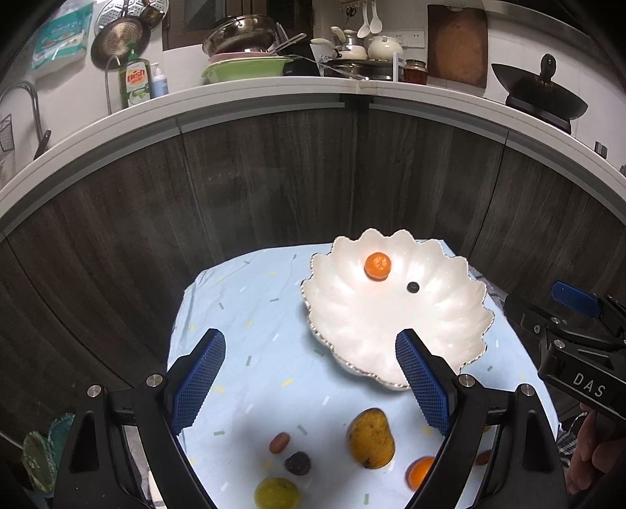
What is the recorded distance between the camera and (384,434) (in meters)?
0.205

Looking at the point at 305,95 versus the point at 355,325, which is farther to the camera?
the point at 305,95

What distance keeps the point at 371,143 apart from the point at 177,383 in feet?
2.122

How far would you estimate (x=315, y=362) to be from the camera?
12.14 inches

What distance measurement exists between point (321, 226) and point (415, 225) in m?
0.265

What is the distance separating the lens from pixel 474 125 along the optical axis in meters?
0.332

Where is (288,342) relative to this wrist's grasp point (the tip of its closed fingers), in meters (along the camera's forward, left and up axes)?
(0.201, 0.030, -0.075)

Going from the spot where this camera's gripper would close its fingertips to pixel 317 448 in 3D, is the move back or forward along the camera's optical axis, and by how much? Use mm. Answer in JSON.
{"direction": "forward", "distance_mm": 88}

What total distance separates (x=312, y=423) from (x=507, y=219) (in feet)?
1.675

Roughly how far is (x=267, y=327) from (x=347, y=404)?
16.4cm

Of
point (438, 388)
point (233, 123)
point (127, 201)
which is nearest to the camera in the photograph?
point (438, 388)

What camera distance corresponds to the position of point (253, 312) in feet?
1.225

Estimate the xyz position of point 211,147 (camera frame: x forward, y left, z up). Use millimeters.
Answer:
(374, 180, 216)

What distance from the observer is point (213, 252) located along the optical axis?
49.7 centimetres

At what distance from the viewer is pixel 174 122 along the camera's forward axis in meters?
0.303

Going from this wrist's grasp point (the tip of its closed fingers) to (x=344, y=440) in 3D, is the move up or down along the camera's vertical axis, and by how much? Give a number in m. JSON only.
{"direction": "down", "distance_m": 0.170}

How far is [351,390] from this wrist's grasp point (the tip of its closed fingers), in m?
0.199

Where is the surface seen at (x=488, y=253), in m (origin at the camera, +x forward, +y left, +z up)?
(0.437, -0.404, 0.029)

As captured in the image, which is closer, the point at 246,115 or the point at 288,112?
the point at 246,115

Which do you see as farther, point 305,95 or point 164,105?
point 305,95

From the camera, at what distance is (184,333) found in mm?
330

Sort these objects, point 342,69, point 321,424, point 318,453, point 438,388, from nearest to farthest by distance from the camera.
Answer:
1. point 438,388
2. point 318,453
3. point 321,424
4. point 342,69

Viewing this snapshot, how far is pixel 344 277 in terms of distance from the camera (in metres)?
0.402

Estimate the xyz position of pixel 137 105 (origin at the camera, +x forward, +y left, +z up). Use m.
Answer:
(0.230, 0.260, 0.241)

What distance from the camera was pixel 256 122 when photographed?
402mm

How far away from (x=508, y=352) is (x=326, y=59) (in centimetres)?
126.1

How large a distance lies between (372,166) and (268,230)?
1.076 feet
